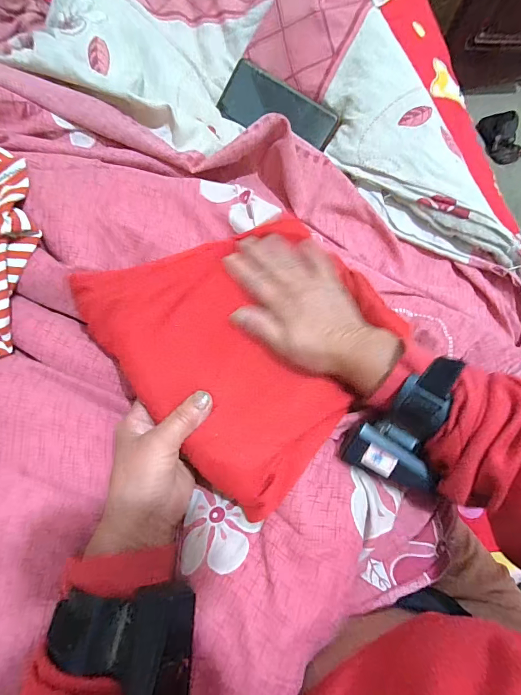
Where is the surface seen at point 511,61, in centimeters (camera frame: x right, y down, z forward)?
(72.9, -83.3, 104.6)

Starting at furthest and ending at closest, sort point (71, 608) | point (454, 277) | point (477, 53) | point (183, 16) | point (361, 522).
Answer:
point (477, 53), point (183, 16), point (454, 277), point (361, 522), point (71, 608)

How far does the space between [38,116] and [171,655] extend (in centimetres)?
46.4

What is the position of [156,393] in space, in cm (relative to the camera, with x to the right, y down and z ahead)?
(-7.9, 3.5, 27.1)

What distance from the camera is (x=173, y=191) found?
1.145ft

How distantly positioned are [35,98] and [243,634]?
0.489 meters

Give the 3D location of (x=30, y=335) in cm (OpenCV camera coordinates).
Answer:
(-18.9, -1.0, 29.4)

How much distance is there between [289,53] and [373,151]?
17.7 centimetres

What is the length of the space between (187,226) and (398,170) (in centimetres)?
26.9

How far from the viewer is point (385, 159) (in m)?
0.436

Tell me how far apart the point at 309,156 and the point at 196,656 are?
1.561 feet

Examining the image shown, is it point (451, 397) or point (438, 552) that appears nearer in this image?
point (451, 397)

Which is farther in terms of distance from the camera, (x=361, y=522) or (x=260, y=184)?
(x=260, y=184)

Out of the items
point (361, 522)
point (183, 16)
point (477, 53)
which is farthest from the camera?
point (477, 53)

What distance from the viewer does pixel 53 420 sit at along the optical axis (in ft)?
0.912

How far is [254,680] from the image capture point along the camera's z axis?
0.688 ft

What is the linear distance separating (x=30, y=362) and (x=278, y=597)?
0.257m

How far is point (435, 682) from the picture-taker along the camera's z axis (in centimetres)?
17.5

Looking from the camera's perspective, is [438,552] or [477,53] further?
[477,53]

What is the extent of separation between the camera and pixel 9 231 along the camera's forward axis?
0.273 metres

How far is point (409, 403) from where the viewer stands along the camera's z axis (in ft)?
0.847

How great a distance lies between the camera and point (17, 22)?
0.477 metres

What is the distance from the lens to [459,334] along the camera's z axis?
377 millimetres
